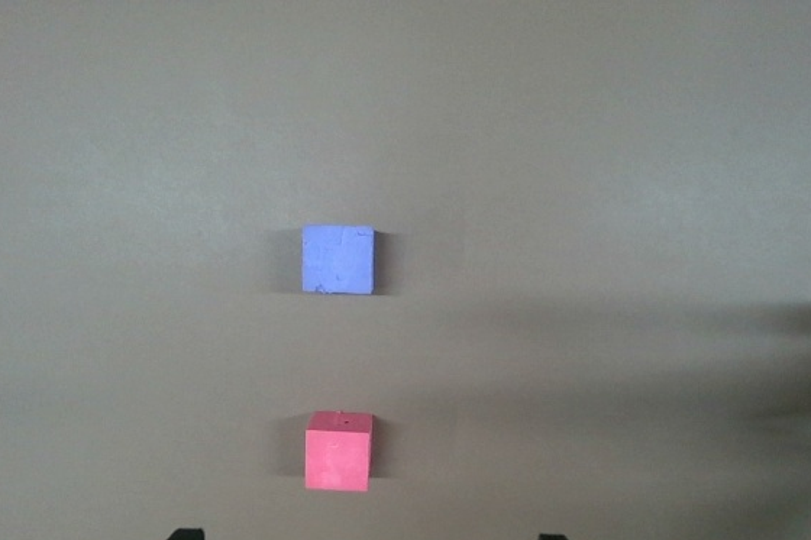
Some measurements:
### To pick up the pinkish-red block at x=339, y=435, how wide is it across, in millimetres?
About 60 mm

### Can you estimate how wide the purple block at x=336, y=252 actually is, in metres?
About 0.061 m

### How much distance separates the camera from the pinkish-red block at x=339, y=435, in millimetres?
About 525 mm

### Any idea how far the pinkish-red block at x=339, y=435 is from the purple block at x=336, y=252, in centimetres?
About 16.8 cm

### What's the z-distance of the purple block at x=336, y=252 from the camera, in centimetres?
About 49.6 cm

